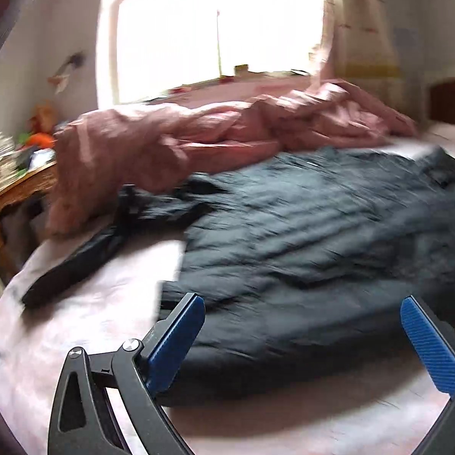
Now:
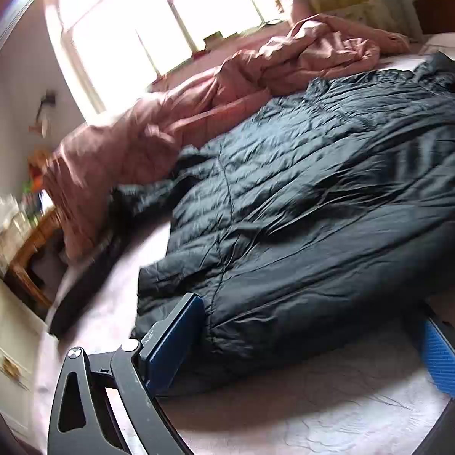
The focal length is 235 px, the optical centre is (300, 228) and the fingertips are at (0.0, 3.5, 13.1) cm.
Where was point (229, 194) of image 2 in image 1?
[248, 234]
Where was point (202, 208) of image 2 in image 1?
[220, 239]
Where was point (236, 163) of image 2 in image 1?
[252, 206]
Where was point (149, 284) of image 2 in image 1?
[174, 297]
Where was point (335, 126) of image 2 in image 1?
[348, 202]
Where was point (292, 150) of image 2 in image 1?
[308, 213]
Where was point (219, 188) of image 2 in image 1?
[238, 226]
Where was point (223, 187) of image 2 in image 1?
[242, 226]
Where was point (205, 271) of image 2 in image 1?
[235, 296]
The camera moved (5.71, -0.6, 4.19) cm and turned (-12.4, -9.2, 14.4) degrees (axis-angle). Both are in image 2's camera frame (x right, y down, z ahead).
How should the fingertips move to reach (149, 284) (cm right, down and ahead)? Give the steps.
Same point in image 1: (174, 297)
Lens distortion: too large to triangulate
Estimated depth ≈ 14.5 cm
Right of the camera ≈ -11.3 cm
Down from the camera ≈ 4.2 cm
Offset = (right, down, depth) − fingertips = (-11.3, 4.2, 14.5) − (0.0, 3.5, 13.1) = (-11.3, 0.7, 1.4) cm
Between the fingers? no
